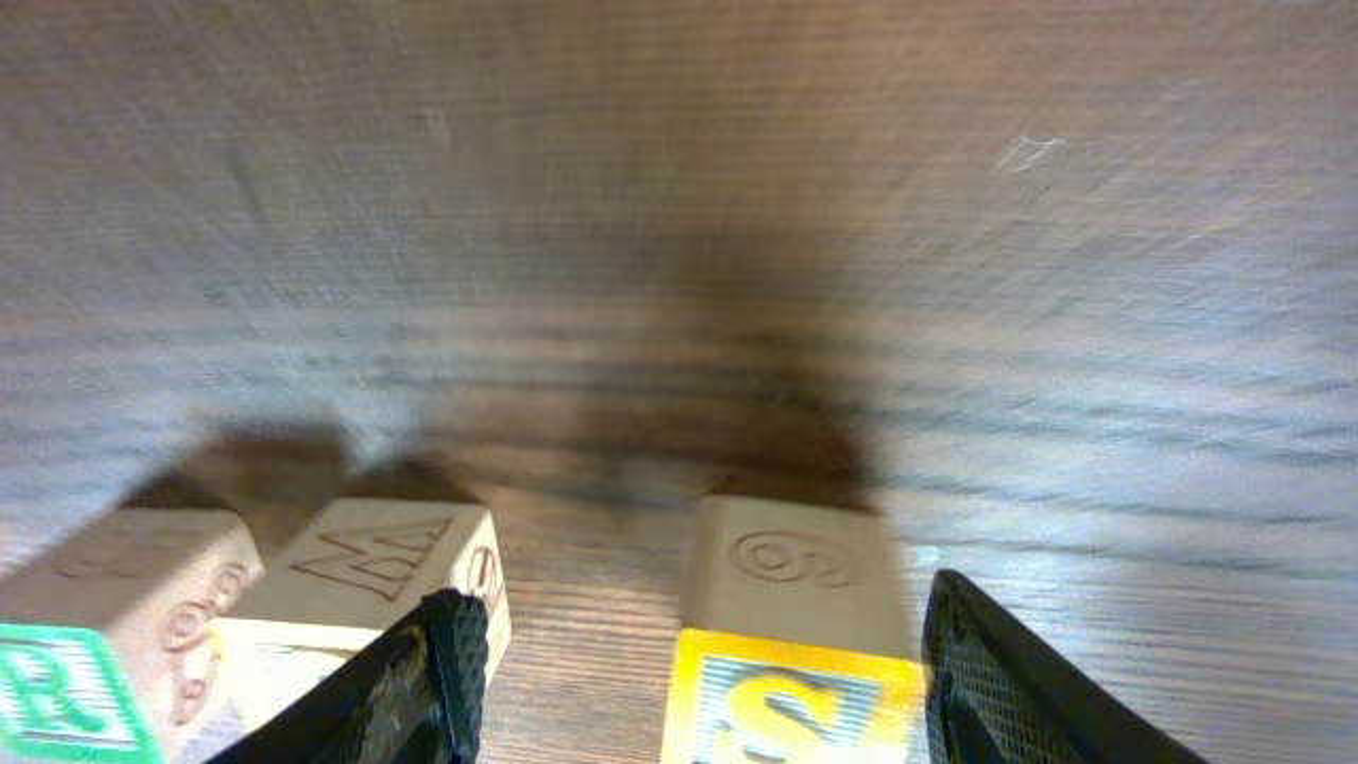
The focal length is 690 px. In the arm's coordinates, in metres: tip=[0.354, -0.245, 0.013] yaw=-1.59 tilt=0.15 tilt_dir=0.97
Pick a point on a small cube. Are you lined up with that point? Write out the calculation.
Small cube: at (385, 550)
Spot straight below the gripper: (673, 626)
Gap right in the picture: about -0.047 m
Gap up in the picture: about 0.001 m
Picture right, in the arm's axes = (cos(yaw), sin(yaw)) = (cos(-1.59), sin(-1.59)) = (-0.019, -1.000)
Picture up, in the arm's axes = (-sin(yaw), cos(yaw)) = (1.000, -0.019)
Move = gap right * picture right + gap up * picture up = -0.047 * (-0.019, -1.000) + 0.001 * (1.000, -0.019) = (0.002, 0.047) m
Target = tip + move = (0.354, -0.245) + (0.002, 0.047) = (0.356, -0.198) m
Length of the move = sqrt(0.002^2 + 0.047^2) = 0.047 m
Lined up (within 0.02 m)? 0.047 >= 0.02, so no
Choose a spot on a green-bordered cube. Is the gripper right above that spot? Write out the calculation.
Green-bordered cube: at (73, 720)
Spot straight below the gripper: (673, 626)
Gap right in the picture: about -0.096 m
Gap up in the picture: about -0.025 m
Picture right, in the arm's axes = (cos(yaw), sin(yaw)) = (cos(-1.59), sin(-1.59)) = (-0.019, -1.000)
Picture up, in the arm's axes = (-sin(yaw), cos(yaw)) = (1.000, -0.019)
Move = gap right * picture right + gap up * picture up = -0.096 * (-0.019, -1.000) + (-0.025) * (1.000, -0.019) = (-0.023, 0.096) m
Target = tip + move = (0.354, -0.245) + (-0.023, 0.096) = (0.331, -0.149) m
Length of the move = sqrt((-0.023)^2 + 0.096^2) = 0.099 m
Lined up (within 0.02 m)? 0.099 >= 0.02, so no
